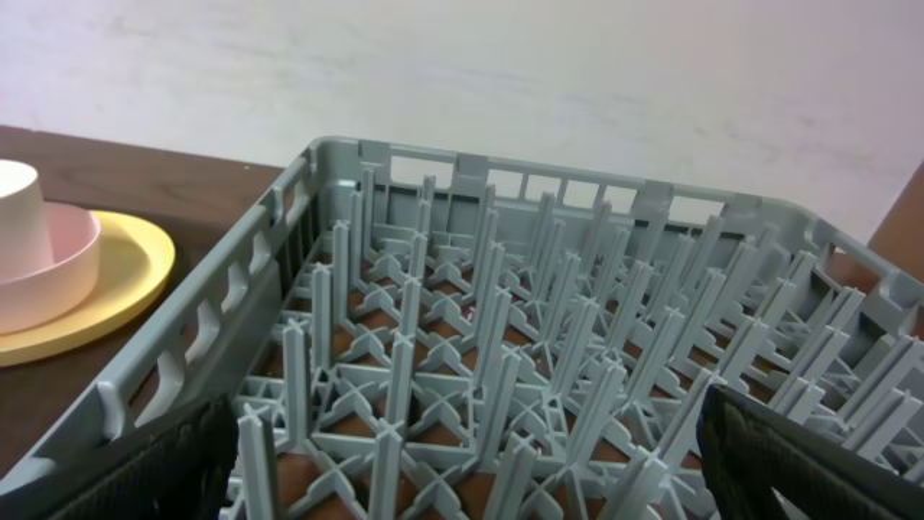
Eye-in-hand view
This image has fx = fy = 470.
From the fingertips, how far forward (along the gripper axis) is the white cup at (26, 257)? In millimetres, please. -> 195 mm
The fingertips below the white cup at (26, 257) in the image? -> yes
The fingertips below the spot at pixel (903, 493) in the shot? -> no
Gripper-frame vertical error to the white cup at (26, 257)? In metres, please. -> down 0.051 m
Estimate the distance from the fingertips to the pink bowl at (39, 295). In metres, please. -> 0.332 m
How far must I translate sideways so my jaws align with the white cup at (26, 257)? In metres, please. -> left 0.276 m
